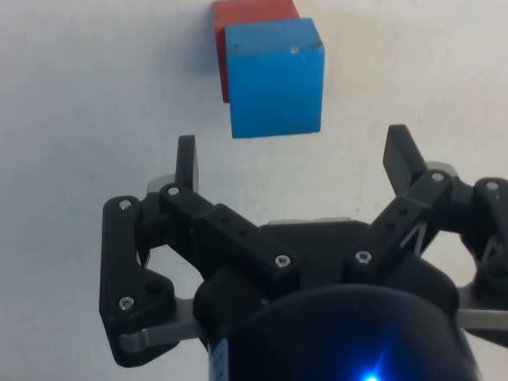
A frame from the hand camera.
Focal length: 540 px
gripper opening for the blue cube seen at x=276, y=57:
0.049 meters
